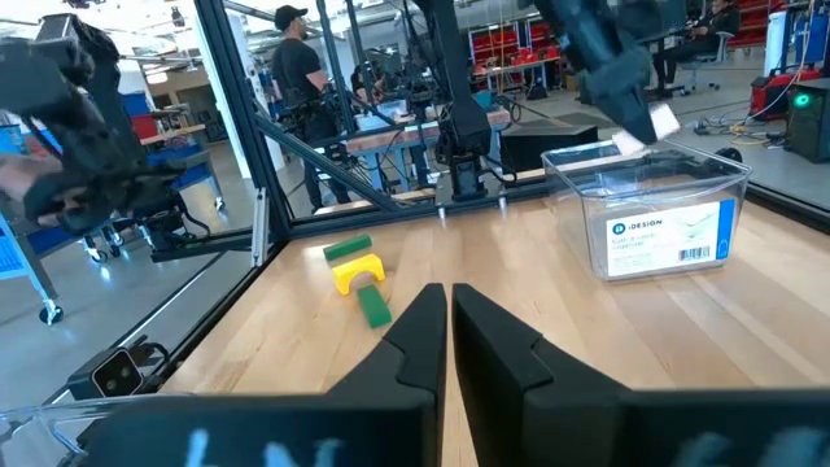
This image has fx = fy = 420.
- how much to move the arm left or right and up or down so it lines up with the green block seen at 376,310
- Left by 5.2cm; down by 19.0cm.
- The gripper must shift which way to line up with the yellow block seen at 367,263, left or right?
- Left.
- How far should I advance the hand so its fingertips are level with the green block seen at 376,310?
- 30.5cm.
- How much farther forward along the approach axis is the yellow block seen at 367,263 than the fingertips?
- 39.7cm.
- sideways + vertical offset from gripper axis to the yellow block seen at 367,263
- Left by 7.1cm; down by 17.7cm.
